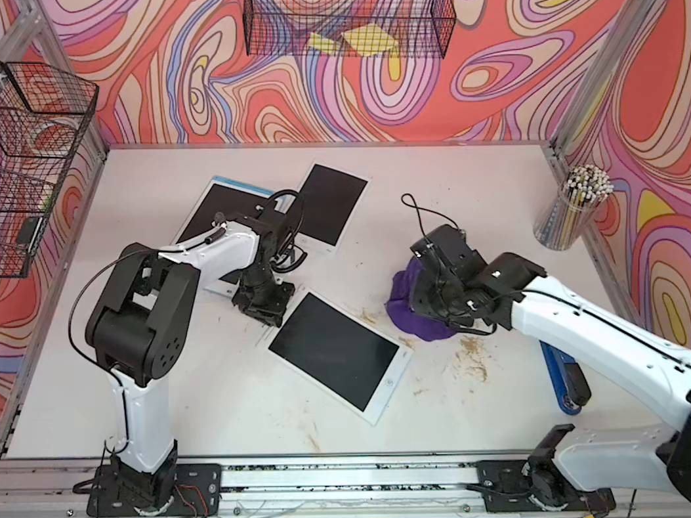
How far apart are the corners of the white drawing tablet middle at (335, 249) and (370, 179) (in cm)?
20.8
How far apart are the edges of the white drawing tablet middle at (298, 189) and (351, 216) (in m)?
0.14
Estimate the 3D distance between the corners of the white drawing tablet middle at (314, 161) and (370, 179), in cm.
14.4
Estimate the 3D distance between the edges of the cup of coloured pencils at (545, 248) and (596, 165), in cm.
20.3
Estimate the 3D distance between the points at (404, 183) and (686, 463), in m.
0.77
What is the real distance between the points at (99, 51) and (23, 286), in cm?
51.7
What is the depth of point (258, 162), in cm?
126.2
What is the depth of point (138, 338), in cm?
50.8
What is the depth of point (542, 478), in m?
0.66
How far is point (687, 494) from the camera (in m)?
0.46
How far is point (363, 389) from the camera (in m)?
0.85
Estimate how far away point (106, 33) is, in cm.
102.2
